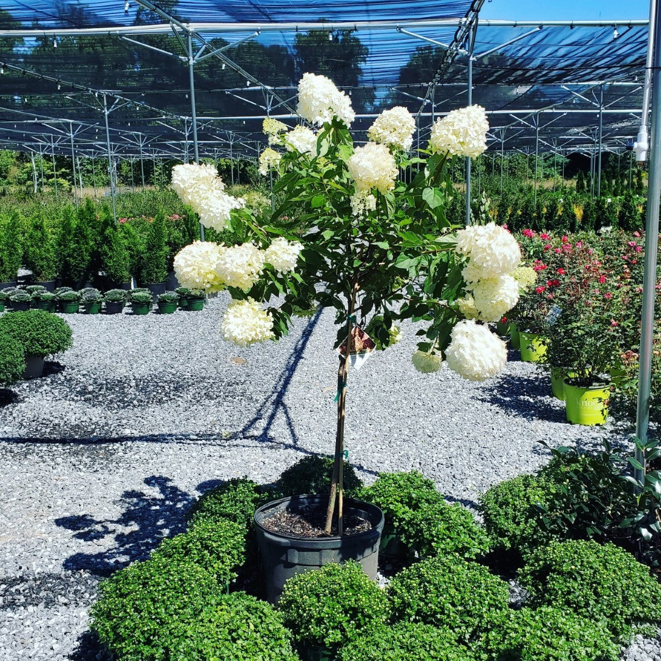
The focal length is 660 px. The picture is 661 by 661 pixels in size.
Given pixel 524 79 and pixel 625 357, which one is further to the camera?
pixel 524 79

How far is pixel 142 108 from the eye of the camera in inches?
513

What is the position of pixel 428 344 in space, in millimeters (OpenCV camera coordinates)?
(332, 49, 2242)

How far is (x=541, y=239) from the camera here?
7.79 m

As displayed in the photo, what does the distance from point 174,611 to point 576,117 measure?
1728 cm

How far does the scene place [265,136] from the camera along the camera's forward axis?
61.3 feet

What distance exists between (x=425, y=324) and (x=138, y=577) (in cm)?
588

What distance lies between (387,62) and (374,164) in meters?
7.53

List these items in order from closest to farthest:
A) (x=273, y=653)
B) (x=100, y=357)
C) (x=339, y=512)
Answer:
(x=273, y=653) → (x=339, y=512) → (x=100, y=357)

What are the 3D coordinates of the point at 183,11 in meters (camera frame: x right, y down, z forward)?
(-1.41, -3.04, 6.33)

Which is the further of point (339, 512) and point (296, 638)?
point (339, 512)

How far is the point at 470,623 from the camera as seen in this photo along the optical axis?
219 centimetres

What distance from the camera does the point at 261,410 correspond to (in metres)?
5.13

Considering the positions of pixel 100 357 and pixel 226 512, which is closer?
pixel 226 512

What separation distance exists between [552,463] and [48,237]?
9474mm

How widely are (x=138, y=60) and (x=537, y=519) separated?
797 cm

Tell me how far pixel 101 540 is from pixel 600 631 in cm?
226

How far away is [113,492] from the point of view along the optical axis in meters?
3.74

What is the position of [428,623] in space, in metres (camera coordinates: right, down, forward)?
(0.33, 1.00, 2.25)

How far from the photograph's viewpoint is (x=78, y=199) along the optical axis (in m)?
22.1

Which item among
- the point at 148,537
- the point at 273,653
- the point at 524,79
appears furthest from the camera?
the point at 524,79

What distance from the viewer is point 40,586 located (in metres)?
2.81

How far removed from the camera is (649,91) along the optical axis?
2639 mm
